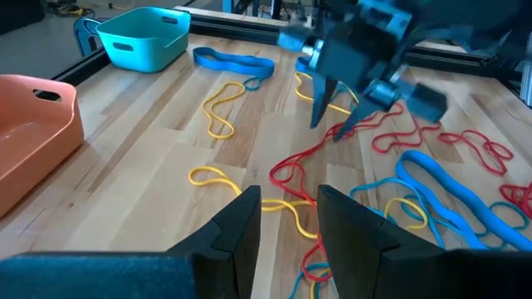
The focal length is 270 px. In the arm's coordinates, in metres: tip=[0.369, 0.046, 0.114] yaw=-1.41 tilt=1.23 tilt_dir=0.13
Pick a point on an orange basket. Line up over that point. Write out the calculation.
Orange basket: pixel (41, 127)
Where the gripper would land: below the image
Offset right in the image ≈ -0.261 m
Offset up in the image ≈ 0.180 m
Image right, in the arm's axes = (cos(yaw), sin(yaw)) = (cos(-1.41), sin(-1.41)) = (0.160, -0.987)
Image up, in the arm's axes = (-sin(yaw), cos(yaw)) = (0.987, 0.160)
Move = offset right * image right + offset up * image up = -0.261 * (0.160, -0.987) + 0.180 * (0.987, 0.160) = (0.136, 0.286) m
Goal = tip + move = (0.369, 0.046) + (0.136, 0.286) = (0.505, 0.332) m
Length of the move = sqrt(0.136^2 + 0.286^2) = 0.317 m
Lined up already (within 0.02 m)? 0.317 >= 0.02, so no
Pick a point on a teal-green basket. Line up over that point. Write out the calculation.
Teal-green basket: pixel (131, 48)
Where the gripper would land: below the image
Offset right in the image ≈ -0.209 m
Offset up in the image ≈ 0.334 m
Image right, in the arm's axes = (cos(yaw), sin(yaw)) = (cos(-1.41), sin(-1.41)) = (0.160, -0.987)
Image up, in the arm's axes = (-sin(yaw), cos(yaw)) = (0.987, 0.160)
Move = offset right * image right + offset up * image up = -0.209 * (0.160, -0.987) + 0.334 * (0.987, 0.160) = (0.296, 0.260) m
Goal = tip + move = (0.369, 0.046) + (0.296, 0.260) = (0.665, 0.306) m
Length of the move = sqrt(0.296^2 + 0.260^2) = 0.394 m
Lined up already (within 0.02 m)? 0.394 >= 0.02, so no
